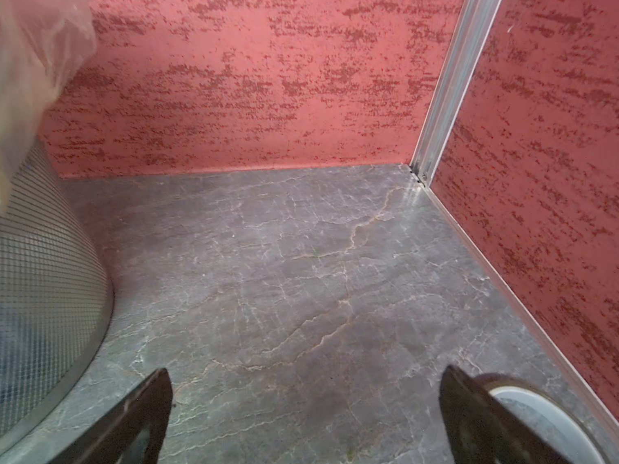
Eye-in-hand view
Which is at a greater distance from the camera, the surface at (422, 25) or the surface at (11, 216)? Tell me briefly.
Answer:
The surface at (422, 25), I'd say.
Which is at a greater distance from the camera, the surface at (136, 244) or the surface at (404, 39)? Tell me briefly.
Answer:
The surface at (404, 39), I'd say.
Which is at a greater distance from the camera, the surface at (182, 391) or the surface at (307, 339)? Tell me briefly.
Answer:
The surface at (307, 339), I'd say.
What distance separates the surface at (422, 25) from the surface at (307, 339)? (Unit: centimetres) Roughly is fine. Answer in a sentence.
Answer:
It comes to 42 centimeters.
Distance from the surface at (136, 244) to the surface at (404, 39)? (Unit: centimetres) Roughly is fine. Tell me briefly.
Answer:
About 44 centimeters, straight-line.
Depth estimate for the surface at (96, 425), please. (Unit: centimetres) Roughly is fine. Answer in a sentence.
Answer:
The surface at (96, 425) sits about 7 centimeters away.
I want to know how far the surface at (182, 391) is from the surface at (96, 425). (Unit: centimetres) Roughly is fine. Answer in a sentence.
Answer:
My estimate is 18 centimeters.
